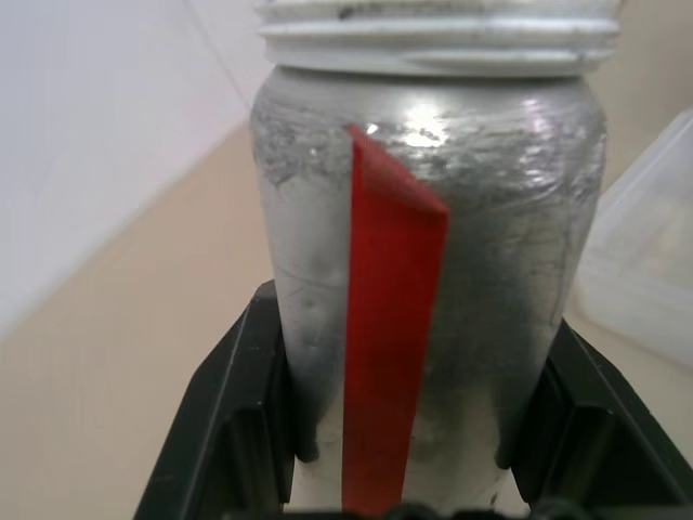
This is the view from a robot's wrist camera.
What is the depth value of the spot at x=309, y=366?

6.2 centimeters

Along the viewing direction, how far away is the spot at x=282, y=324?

6.6 centimeters

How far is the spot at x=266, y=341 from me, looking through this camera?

6.7 centimeters

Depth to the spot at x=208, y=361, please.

6.5 centimeters

